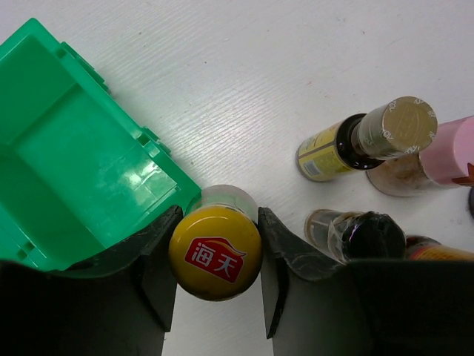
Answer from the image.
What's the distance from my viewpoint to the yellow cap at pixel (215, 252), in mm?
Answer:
97
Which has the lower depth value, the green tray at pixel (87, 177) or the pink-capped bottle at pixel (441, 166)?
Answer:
pink-capped bottle
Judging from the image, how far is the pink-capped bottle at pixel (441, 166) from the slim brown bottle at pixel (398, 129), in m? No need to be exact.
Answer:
0.09
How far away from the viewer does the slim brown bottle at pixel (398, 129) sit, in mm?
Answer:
138
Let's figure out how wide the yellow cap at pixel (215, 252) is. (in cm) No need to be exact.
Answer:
3
